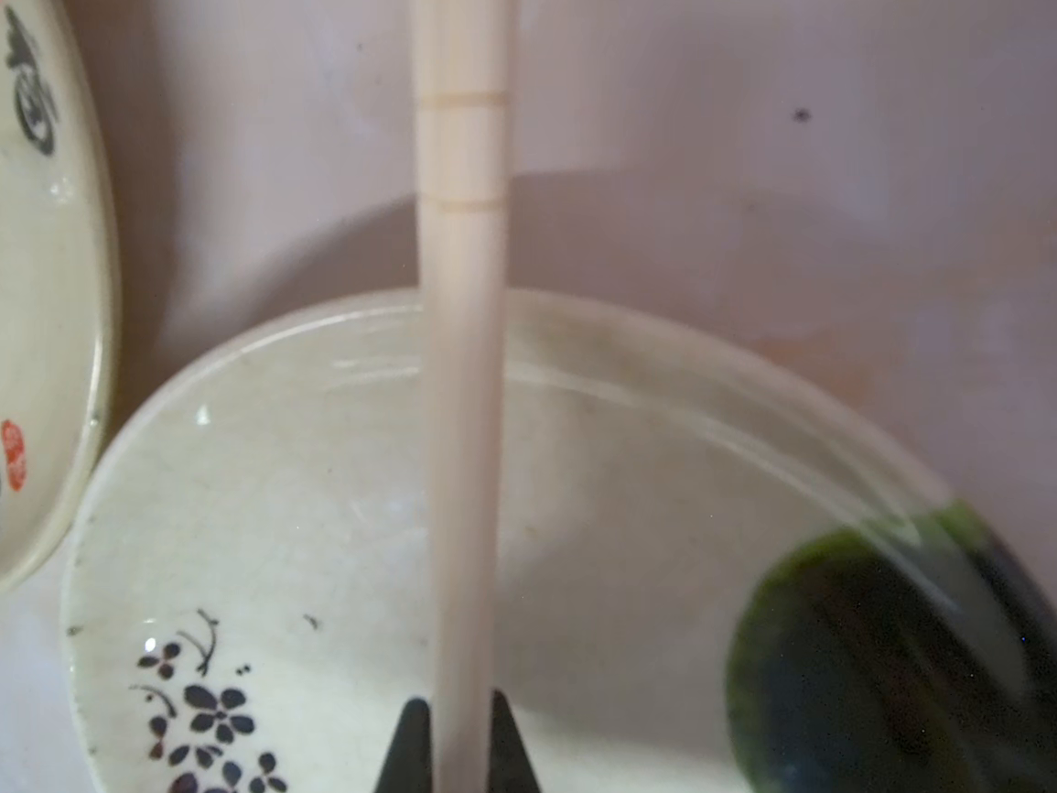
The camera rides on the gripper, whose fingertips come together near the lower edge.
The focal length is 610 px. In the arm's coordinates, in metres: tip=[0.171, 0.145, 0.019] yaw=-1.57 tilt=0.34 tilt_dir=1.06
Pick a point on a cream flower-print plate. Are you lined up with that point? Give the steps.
Cream flower-print plate: pixel (286, 520)
Where the gripper would land: (473, 700)
Offset right in the picture ≈ -0.029 m
Offset up in the picture ≈ 0.028 m
Picture right, in the arm's axes = (cos(yaw), sin(yaw)) = (cos(-1.57), sin(-1.57)) = (0.001, -1.000)
Picture up, in the arm's axes = (-sin(yaw), cos(yaw)) = (1.000, 0.001)
Move = offset right · picture right + offset up · picture up = -0.029 · (0.001, -1.000) + 0.028 · (1.000, 0.001) = (0.028, 0.029) m
New position = tip + move = (0.171, 0.145) + (0.028, 0.029) = (0.199, 0.174) m
Length of the move = √(0.028² + 0.029²) = 0.040 m
Lined up (within 0.02 m)? 0.040 ≥ 0.02, so no
